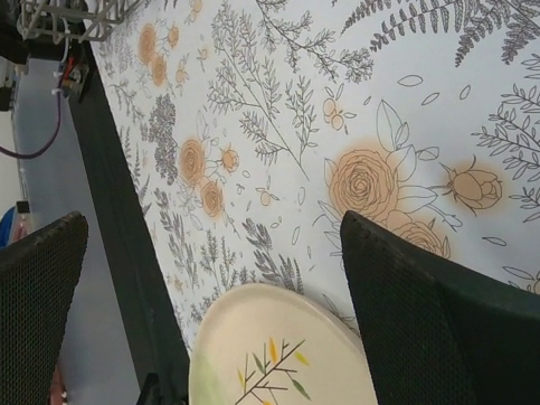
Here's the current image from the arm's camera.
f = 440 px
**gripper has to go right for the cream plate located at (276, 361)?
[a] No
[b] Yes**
[b] Yes

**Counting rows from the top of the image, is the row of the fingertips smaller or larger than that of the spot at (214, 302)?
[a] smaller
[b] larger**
[a] smaller

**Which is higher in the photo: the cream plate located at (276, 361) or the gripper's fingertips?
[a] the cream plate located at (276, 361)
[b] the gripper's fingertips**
[b] the gripper's fingertips

